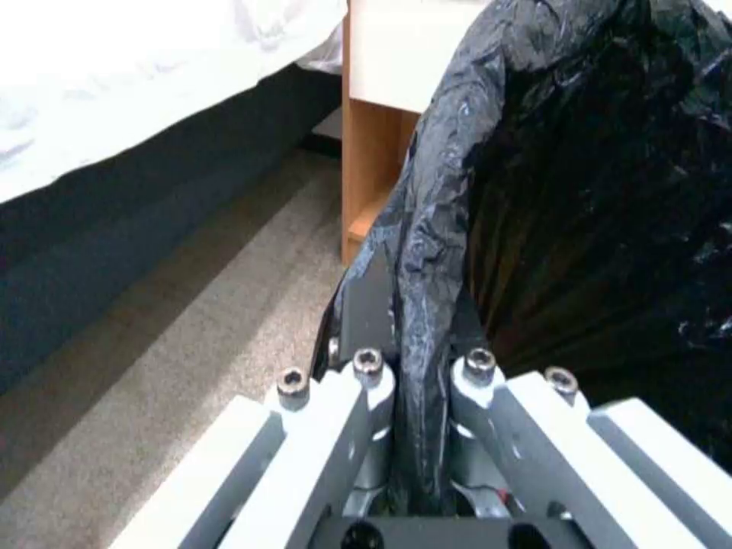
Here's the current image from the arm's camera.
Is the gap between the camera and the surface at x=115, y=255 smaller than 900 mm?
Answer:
yes
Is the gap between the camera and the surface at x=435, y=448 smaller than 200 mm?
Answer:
yes
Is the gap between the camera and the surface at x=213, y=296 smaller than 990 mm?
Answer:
yes
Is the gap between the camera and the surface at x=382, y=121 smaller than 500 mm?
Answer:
no
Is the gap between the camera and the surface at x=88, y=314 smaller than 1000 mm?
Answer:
yes
